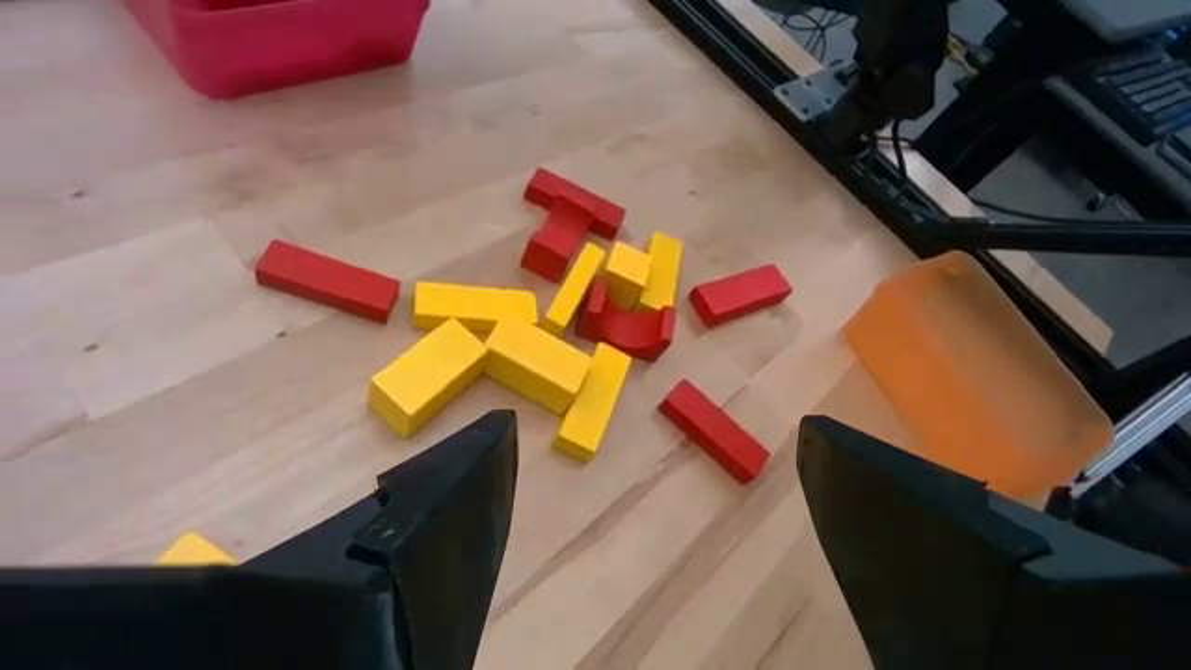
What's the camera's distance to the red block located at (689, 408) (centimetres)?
39.0 cm

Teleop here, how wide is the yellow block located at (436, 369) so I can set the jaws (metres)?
0.035 m

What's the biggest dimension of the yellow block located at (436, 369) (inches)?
2.6 in

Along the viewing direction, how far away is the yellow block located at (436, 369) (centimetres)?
32.7 cm

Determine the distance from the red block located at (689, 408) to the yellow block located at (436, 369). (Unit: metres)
0.162 m

